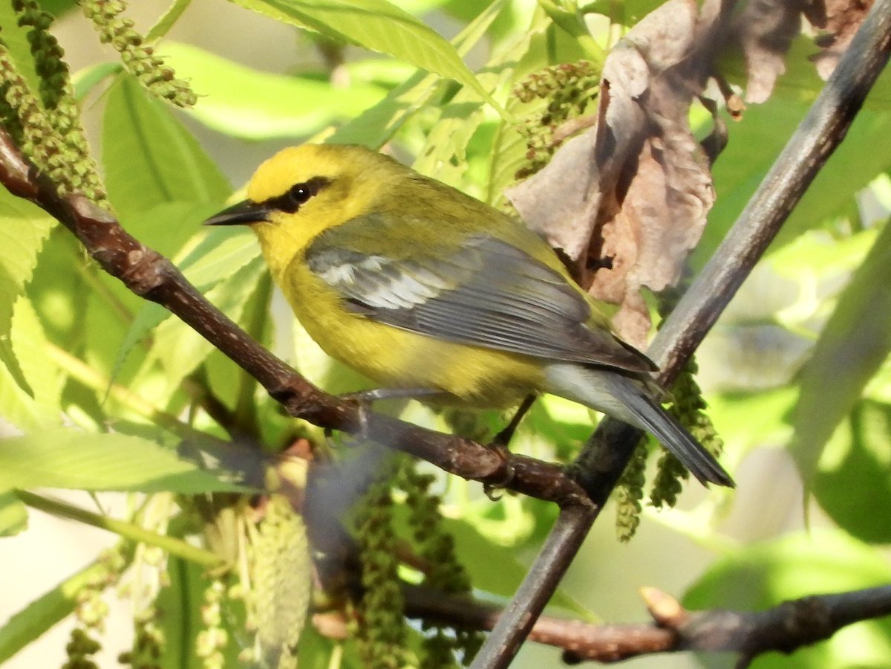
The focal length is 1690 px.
Let me know the depth of the bird. Use meters.
0.353
how far is it the green catkin at (685,415) to the bird at (444,293)
Use meters.
0.074
What's the distance from my viewpoint to the green catkin at (685,415)? Use meters.
0.296
Which has more distance from the camera: the spot at pixel (313,220) or the spot at pixel (348,482)?
spot at pixel (313,220)
Under 0.21 m from the camera, the spot at pixel (542,89)? (yes/no)
No
camera to the spot at pixel (142,117) distance pls
Use meters.
0.340
I'd like to know the distance between the spot at pixel (142,117) and the spot at pixel (542,89). Use meters.
0.088
